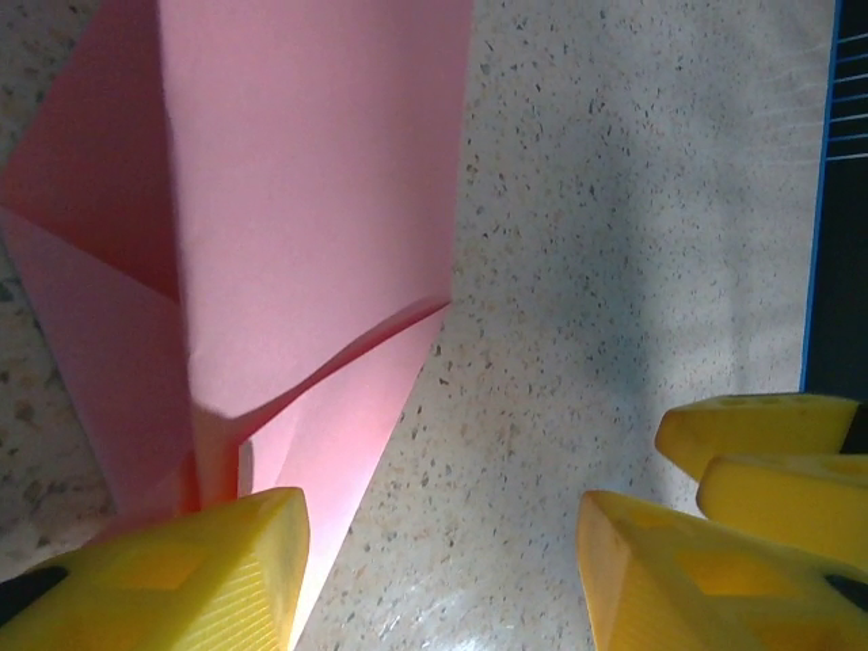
> For the next grasp on the paper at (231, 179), shift left or shift right?
A) right
B) left
B
> Given the gripper's current pointing direction, how far ahead of the fingertips is the paper?
A) 71 mm
B) 46 mm
C) 29 mm
D) 19 mm
D
> For the tool to point directly at the paper, does it move up or down in the camera picture?
A) down
B) up
B
